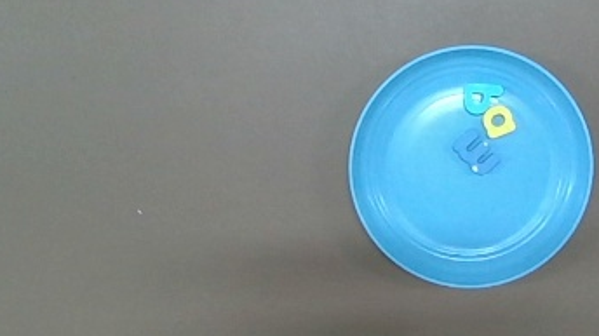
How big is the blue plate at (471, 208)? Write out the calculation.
Physical span ≈ 19.7 cm
Opposite edges: (385, 252), (557, 80)
Span in the image = sqrt((557 - 385)^2 + (252 - 80)^2) = 243 px
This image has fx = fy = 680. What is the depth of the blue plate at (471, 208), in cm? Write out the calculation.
Depth = focal length * physical span / span in the image = 680 * 19.7 / 243 = 55.1 cm
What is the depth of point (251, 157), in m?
0.569
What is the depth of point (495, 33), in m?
0.558
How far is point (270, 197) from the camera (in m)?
0.573
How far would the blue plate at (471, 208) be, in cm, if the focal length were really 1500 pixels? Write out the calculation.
Depth = focal length * physical span / span in the image = 1500 * 19.7 / 243 = 121.6 cm
